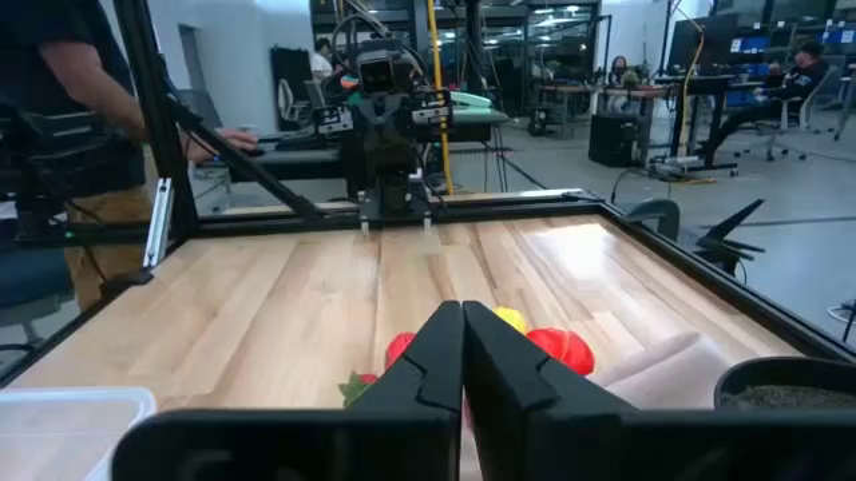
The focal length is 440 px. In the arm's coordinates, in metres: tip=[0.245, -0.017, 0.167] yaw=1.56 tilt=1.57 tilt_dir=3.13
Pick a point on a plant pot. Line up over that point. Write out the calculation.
Plant pot: at (765, 378)
Where the gripper would land: below the image
Offset right in the image ≈ 0.177 m
Offset up in the image ≈ 0.103 m
Image right, in the arm's axes = (cos(yaw), sin(yaw)) = (cos(1.56), sin(1.56)) = (0.011, 1.000)
Image up, in the arm's axes = (-sin(yaw), cos(yaw)) = (-1.000, 0.011)
Move = offset right × image right + offset up × image up = 0.177 × (0.011, 1.000) + 0.103 × (-1.000, 0.011) = (-0.101, 0.178) m
Target = tip + move = (0.245, -0.017) + (-0.101, 0.178) = (0.144, 0.161) m
Length of the move = √((-0.101)² + 0.178²) = 0.205 m
Lined up already (within 0.02 m)? 0.205 ≥ 0.02, so no
